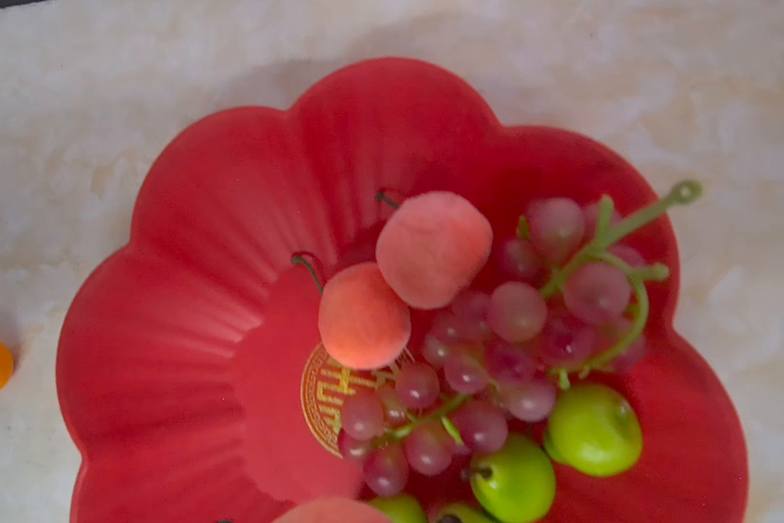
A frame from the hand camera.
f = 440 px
Which direction, as seen by the camera, would carry the green pears away from the gold emblem rather than toward it: left or right?
A: right
B: left
Answer: A
Spin the picture a full turn in its own plane. Which side of the green pears is the gold emblem on then, left or right?
A: left
B: right
Answer: A
Turn the image upside down: which of the gold emblem or the green pears would now appear lower?
A: the green pears
B: the gold emblem
Answer: B
